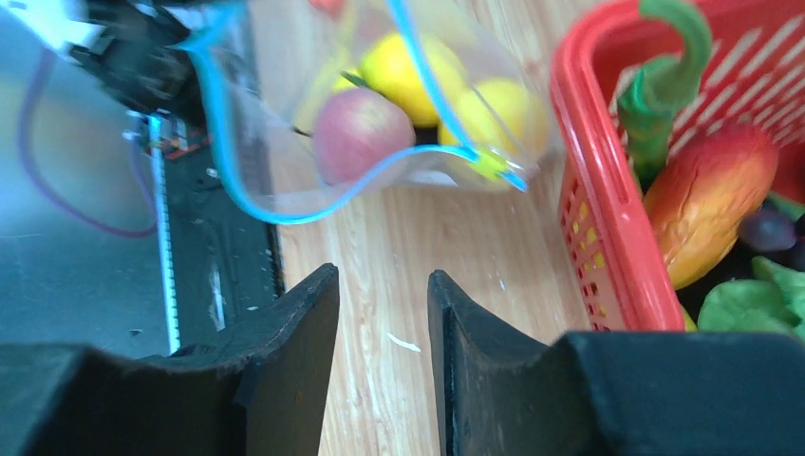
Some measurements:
(1) Robot, how far forward along the tool axis is the yellow round fruit at (386,66) from your fingertips?
Solution: 191 mm
(2) left or right of the gripper, the red basket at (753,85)?
Solution: right
(3) How far are the fingers' ends from the orange-red wrinkled fruit at (711,185)?
Solution: 188 mm
(4) How far ahead of your fingertips is the red basket, counting only the way the gripper faces?
Solution: 113 mm
